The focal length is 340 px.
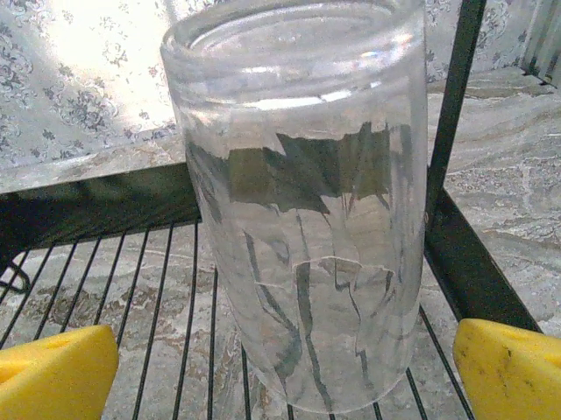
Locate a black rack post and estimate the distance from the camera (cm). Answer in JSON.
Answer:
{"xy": [447, 131], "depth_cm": 13.9}

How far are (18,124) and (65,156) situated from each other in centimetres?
5.6

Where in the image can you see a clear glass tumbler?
(298, 201)

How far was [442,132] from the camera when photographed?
0.464 feet

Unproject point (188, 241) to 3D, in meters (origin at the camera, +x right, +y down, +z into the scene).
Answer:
(-0.071, 0.024, 0.261)

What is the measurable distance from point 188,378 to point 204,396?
1.5 centimetres

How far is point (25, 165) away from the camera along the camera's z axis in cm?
38.2

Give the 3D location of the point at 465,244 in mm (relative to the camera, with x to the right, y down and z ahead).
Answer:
(82, 15, 152)

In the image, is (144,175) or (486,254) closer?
(486,254)

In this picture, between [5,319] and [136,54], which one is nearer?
[5,319]

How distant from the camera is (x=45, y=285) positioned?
250mm

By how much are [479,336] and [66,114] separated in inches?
17.59

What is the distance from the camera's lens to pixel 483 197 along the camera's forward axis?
252 millimetres

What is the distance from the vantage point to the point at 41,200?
22.0 centimetres

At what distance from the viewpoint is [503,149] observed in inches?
11.35

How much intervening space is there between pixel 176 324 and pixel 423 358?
143mm

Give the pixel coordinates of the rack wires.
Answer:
(131,289)

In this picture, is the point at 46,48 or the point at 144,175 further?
the point at 46,48

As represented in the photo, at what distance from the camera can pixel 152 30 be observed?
346mm

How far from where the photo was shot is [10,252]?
0.780 ft
